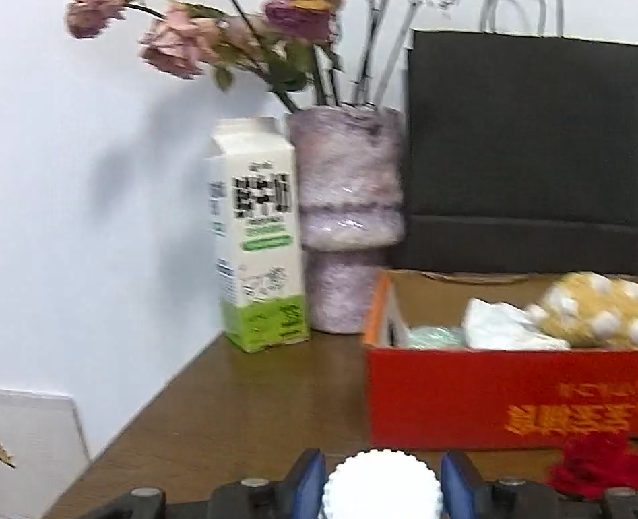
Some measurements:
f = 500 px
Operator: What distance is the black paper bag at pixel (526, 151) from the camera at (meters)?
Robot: 0.473 m
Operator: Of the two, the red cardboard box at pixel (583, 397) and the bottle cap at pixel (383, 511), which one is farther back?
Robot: the red cardboard box
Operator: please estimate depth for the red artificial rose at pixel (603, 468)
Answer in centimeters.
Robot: 21.0 cm
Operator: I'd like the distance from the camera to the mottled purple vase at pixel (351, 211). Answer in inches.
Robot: 19.7 in
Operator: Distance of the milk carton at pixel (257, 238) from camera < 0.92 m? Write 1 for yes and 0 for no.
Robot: 1
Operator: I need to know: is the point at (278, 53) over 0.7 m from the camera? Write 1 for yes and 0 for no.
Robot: 0
